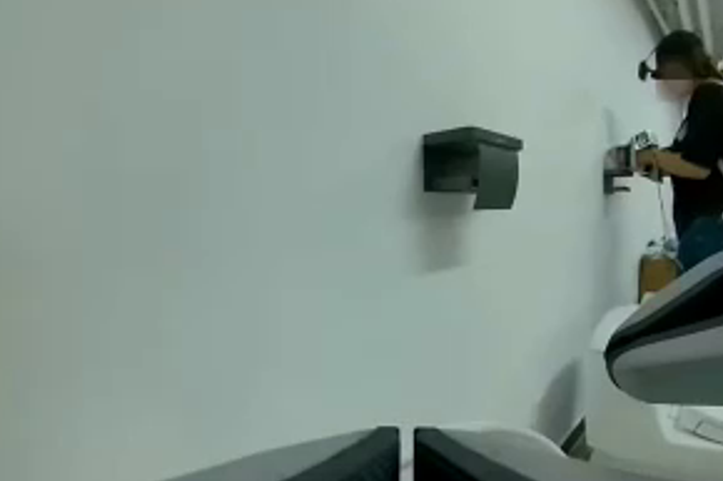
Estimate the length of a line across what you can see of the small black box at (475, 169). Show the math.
Actual size ≈ 16.7 cm
Edge pixels: (422, 169), (517, 169)
Size in pixels = 517 − 422 = 95 px
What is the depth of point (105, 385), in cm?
31.3
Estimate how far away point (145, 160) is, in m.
0.338
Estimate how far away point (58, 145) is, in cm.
27.7
